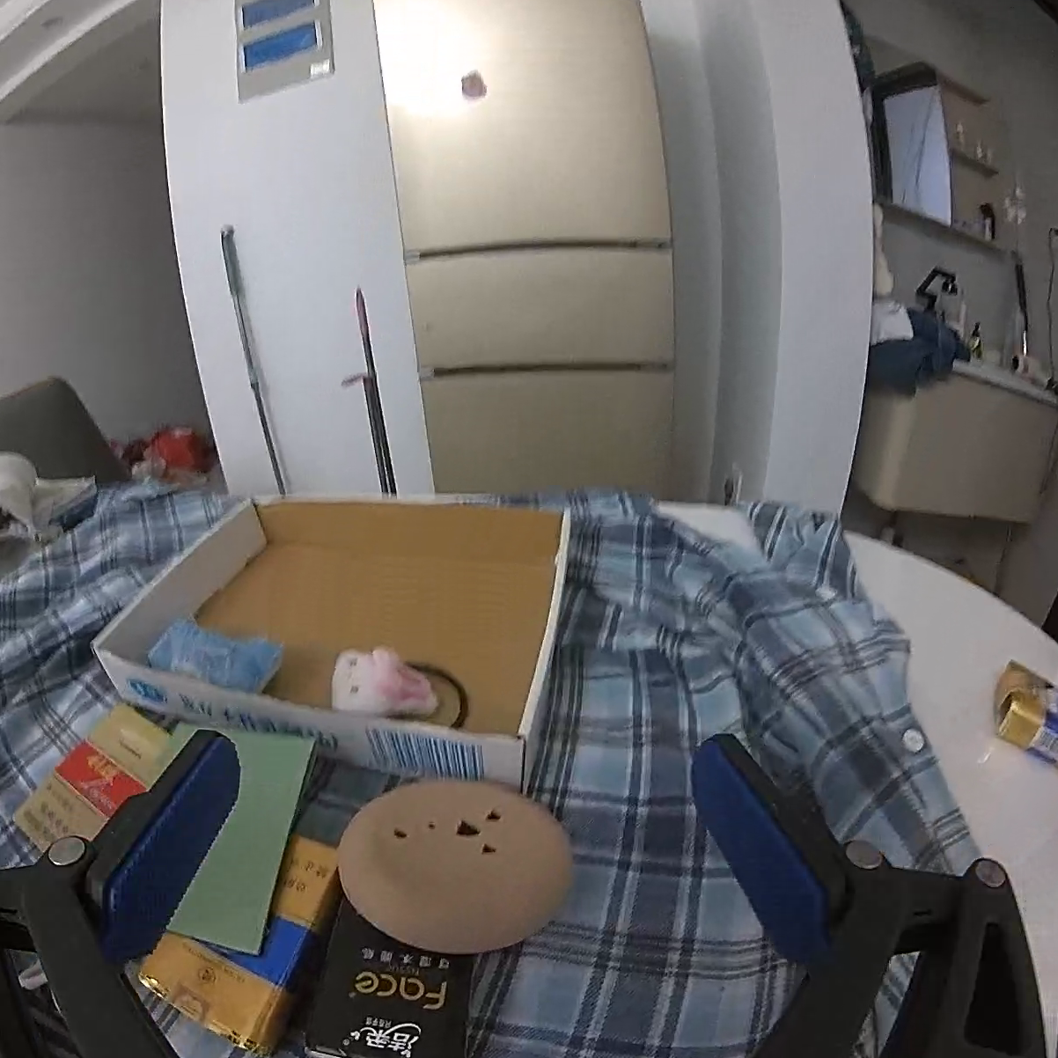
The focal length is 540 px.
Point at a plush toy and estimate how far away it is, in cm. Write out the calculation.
Position in the image: (377, 681)
Edges: (332, 682), (429, 682)
Span in pixels = 429 - 332 = 97 px
Physical span ≈ 4.7 cm
Depth = focal length · physical span / span in pixels = 540 · 4.7 / 97 = 26.2 cm
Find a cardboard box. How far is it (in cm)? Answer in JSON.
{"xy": [455, 585], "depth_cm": 34.5}
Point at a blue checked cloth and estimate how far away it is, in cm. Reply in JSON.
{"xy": [621, 1018], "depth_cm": 12.8}
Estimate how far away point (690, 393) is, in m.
1.452
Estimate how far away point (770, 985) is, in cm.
12.1
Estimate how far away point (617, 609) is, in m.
0.314
